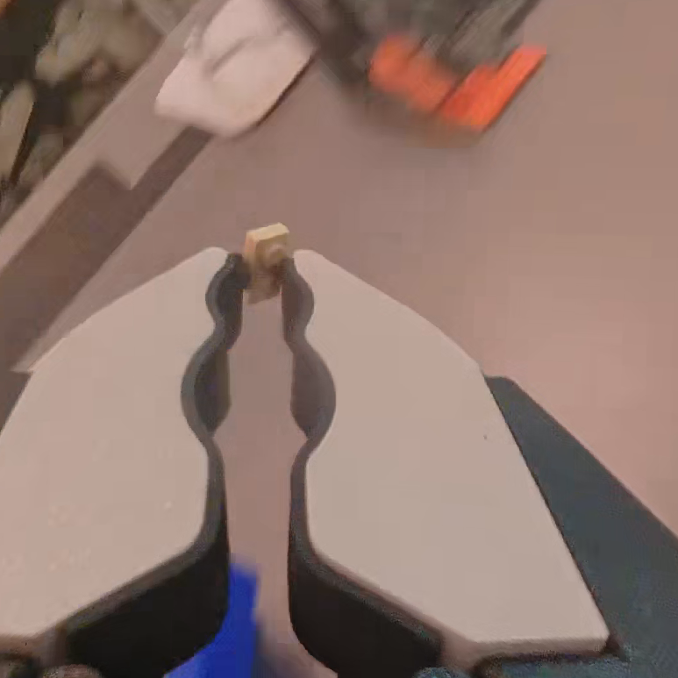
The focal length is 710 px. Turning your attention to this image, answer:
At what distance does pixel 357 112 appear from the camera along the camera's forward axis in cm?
41.1

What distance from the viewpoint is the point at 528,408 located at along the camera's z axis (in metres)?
0.094

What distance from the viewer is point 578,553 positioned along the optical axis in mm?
76

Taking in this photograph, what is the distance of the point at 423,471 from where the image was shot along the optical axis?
8.3cm

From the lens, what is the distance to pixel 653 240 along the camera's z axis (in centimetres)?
27.1

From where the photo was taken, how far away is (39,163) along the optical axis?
256.1cm

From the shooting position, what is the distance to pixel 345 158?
395 millimetres

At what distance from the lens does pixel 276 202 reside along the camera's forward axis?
16.12 inches
